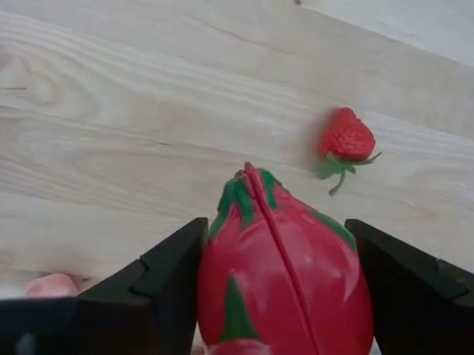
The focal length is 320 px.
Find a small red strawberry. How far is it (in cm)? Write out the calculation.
Pixel: (347, 138)
Edges: (321, 164), (365, 126)
Span in pixels = √((365 - 321)² + (164 - 126)²) = 58 px
Actual span ≈ 3.6 cm
Depth = focal length × actual span / span in pixels = 320 × 3.6 / 58 = 19.9 cm
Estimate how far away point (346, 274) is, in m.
0.077
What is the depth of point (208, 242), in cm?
8.8
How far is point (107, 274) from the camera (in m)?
0.204
